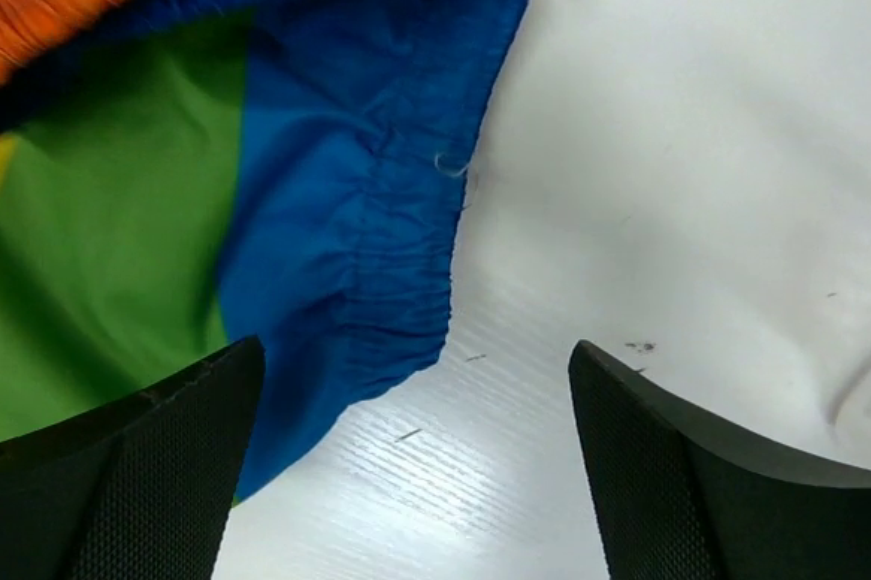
- blue elastic waistband pixel: x=381, y=251
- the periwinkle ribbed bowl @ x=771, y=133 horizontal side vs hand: periwinkle ribbed bowl not visible
